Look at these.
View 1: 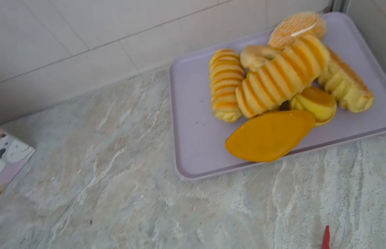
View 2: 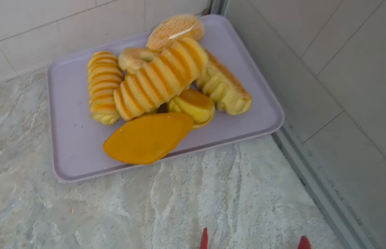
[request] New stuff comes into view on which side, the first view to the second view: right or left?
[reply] right
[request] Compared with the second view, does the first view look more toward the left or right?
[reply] left
